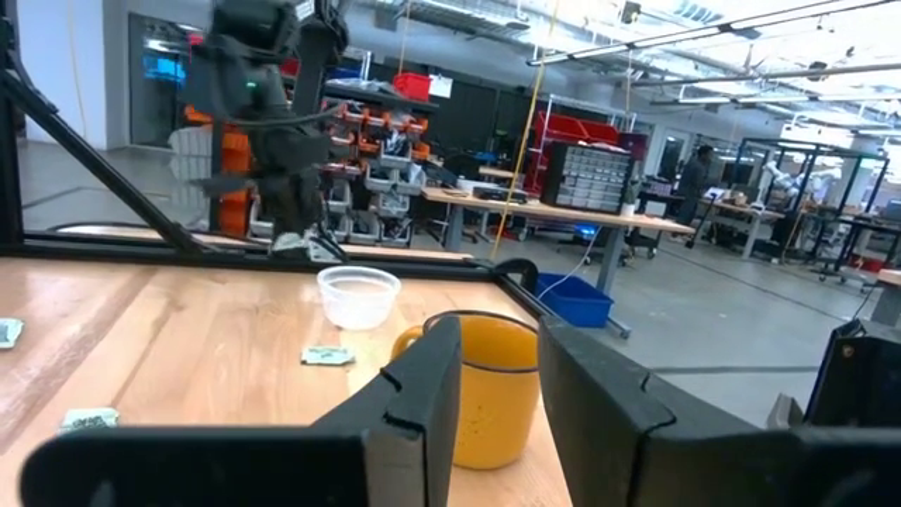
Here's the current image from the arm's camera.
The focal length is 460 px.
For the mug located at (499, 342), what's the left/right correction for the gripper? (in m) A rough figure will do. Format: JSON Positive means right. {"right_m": 0.03}
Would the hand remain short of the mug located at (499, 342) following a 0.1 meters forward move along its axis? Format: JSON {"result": true}
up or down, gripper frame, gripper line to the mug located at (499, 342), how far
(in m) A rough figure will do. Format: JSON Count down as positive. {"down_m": 0.17}
